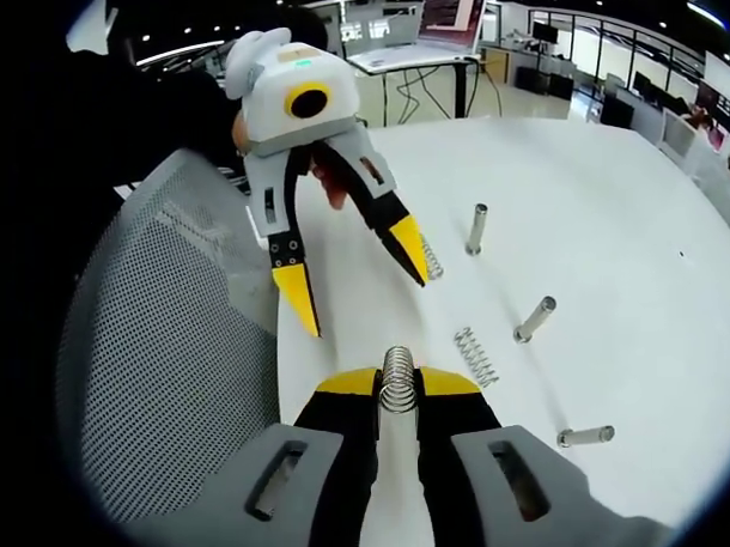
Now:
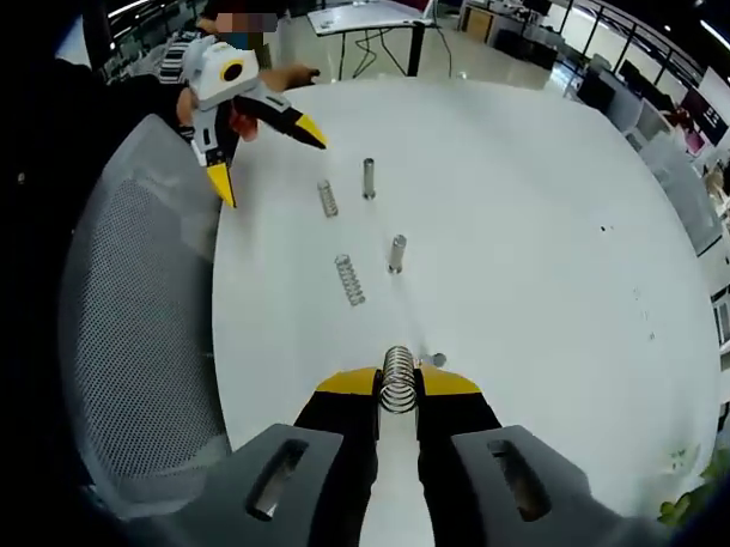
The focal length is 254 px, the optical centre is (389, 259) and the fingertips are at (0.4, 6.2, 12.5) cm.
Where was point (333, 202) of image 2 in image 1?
[434, 262]
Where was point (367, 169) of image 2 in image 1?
[478, 219]
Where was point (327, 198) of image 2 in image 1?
[424, 256]
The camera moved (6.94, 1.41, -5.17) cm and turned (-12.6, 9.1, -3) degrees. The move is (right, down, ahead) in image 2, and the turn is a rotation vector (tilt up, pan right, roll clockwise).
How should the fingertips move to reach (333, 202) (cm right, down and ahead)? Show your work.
In image 1: (434, 262)
Lens distortion: small
With the camera's turn undone = (434, 262) rotated by (12.6, -9.1, 3) degrees = (395, 207)
Shift in x = 395 - 333 = 62 px
Pixels from centre = 395 - 389 = 6 px
Depth = (focal length * move right - pixels from centre * move ahead) / shift = (254 * 6.94 - 6 * (-5.17)) / 62 = (1762.76 - (-31.02)) / 62 = 1793.78 / 62 = 28.9 cm
Right of the camera: about -6.6 cm
Down from the camera: about -6.6 cm
From the fingertips = (right, down, depth) - fingertips = (-6.6, -6.6, 28.9) - (0.4, 6.2, 12.5) = (-7.0, -12.8, 16.4) cm
Between the fingers? no
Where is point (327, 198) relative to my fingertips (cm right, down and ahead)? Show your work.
In image 1: (424, 256)
Lens distortion: small
With the camera's turn undone = (424, 256) rotated by (12.6, -9.1, 3) degrees = (385, 200)
Shift in x = 385 - 327 = 58 px
Pixels from centre = 385 - 389 = -4 px
Depth = (focal length * move right - pixels from centre * move ahead) / shift = (254 * 6.94 - (-4) * (-5.17)) / 58 = (1762.76 - 20.68) / 58 = 1742.08 / 58 = 30.0 cm
Right of the camera: about -7.6 cm
Down from the camera: about -7.5 cm
From the fingertips = (right, down, depth) - fingertips = (-7.6, -7.5, 30.0) - (0.4, 6.2, 12.5) = (-8.0, -13.7, 17.5) cm
Between the fingers? no
